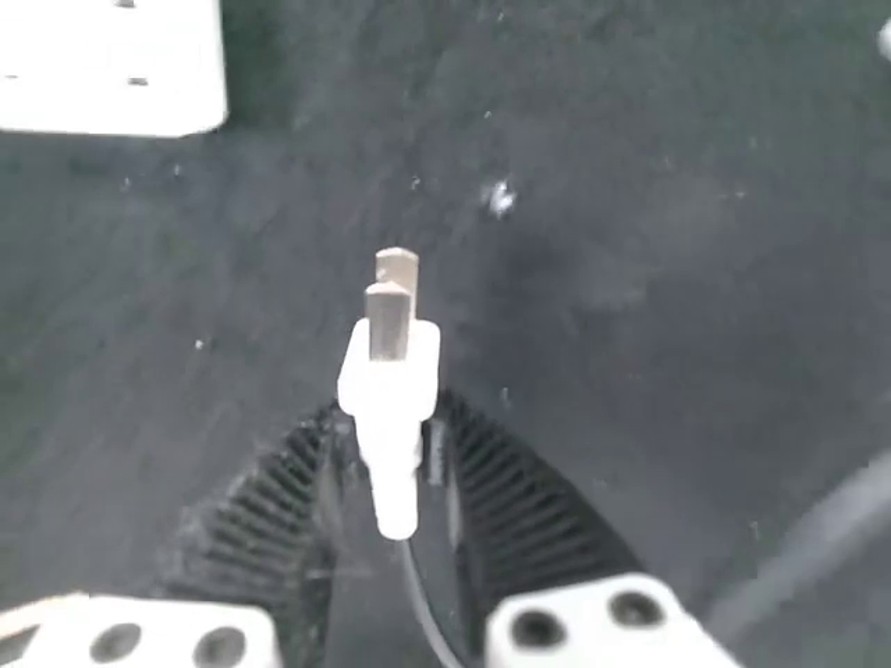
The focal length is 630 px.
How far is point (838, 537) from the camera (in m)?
0.178
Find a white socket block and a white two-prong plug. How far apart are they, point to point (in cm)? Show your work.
White socket block: at (112, 68), depth ≈ 10.9 cm
White two-prong plug: at (393, 355), depth ≈ 11.4 cm
Difference across the image ≈ 6.9 cm
Depth difference = 11.4 − 10.9 = 0.5 cm
Distance = √(difference across the image² + depth difference²) = √(6.9² + 0.5²) = 6.9 cm
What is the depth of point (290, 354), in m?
0.152
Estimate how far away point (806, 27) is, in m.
0.127
